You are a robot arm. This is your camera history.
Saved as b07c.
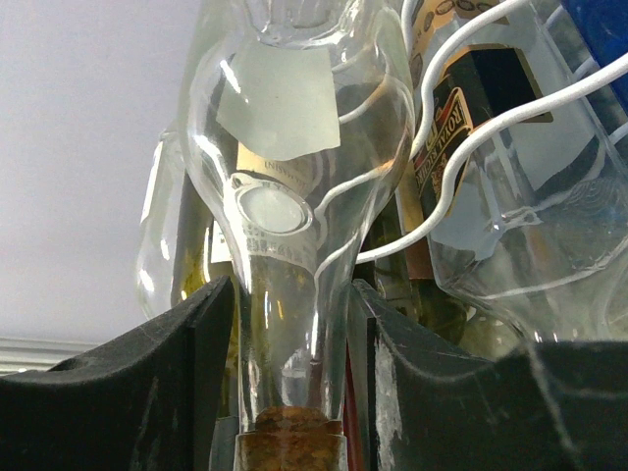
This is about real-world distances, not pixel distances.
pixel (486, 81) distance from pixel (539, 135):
31 mm
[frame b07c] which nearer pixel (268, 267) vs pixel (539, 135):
pixel (268, 267)
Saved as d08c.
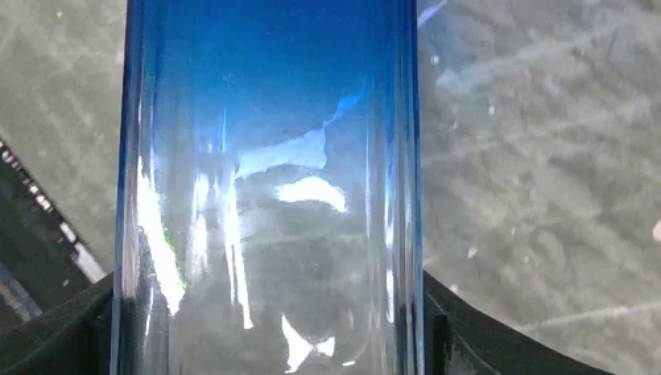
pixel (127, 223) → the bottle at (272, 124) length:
37 mm
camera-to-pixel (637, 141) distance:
209 mm
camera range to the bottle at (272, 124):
121 mm
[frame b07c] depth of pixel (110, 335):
666 mm
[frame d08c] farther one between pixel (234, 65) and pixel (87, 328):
pixel (234, 65)
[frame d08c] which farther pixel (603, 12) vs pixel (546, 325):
pixel (546, 325)
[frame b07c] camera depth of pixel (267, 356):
122 mm
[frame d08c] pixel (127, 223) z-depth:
119 mm
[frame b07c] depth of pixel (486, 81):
180 mm
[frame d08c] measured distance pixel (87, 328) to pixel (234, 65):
60 mm
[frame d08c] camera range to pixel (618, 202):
216 mm
